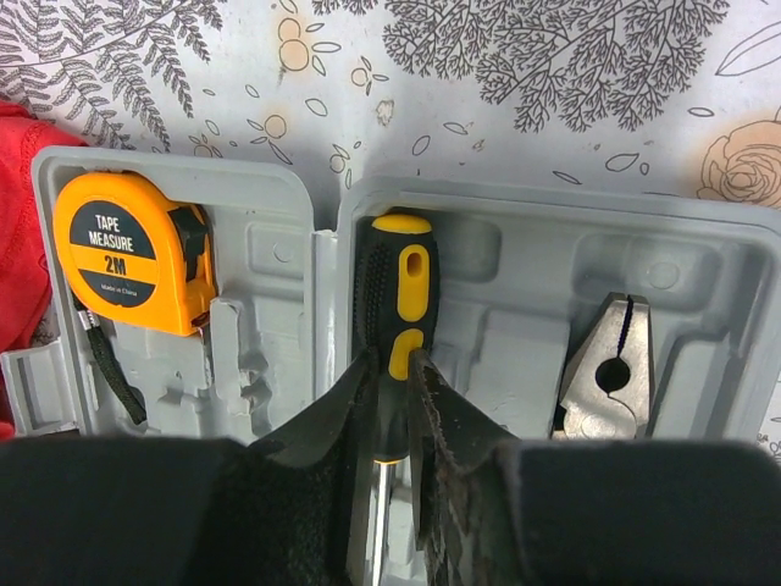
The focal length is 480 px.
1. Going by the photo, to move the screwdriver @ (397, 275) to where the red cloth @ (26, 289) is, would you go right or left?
left
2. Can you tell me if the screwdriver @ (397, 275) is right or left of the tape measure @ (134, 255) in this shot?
right
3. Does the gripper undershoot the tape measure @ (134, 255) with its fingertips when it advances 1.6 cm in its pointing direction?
yes
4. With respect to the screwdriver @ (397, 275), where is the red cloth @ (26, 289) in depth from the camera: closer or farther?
farther
